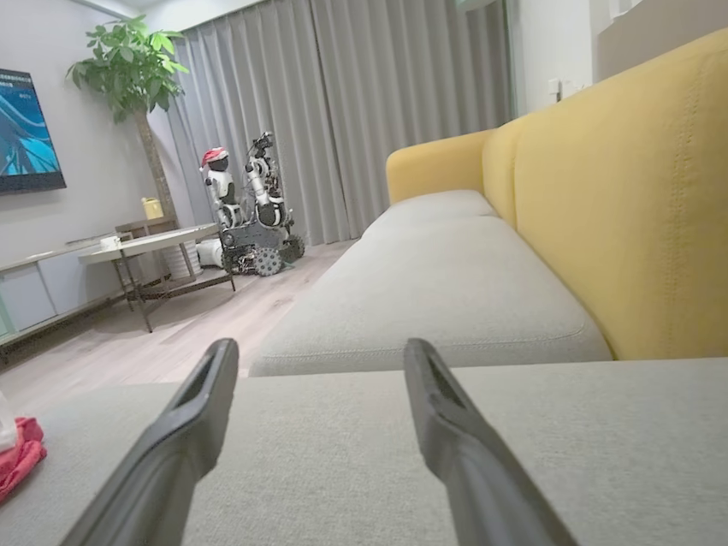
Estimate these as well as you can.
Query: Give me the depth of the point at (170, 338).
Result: It's roughly 1.958 meters from the lens.
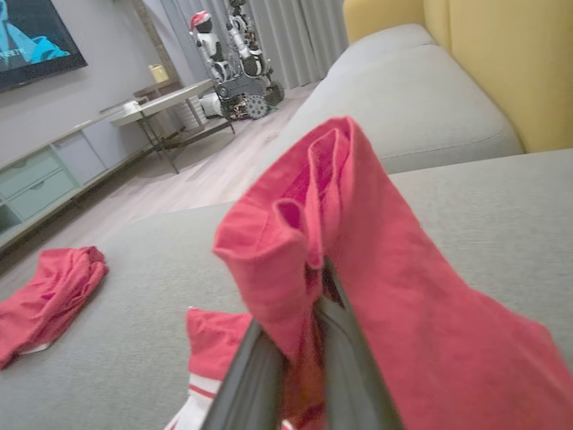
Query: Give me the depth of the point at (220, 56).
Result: It's roughly 3.484 meters from the lens.
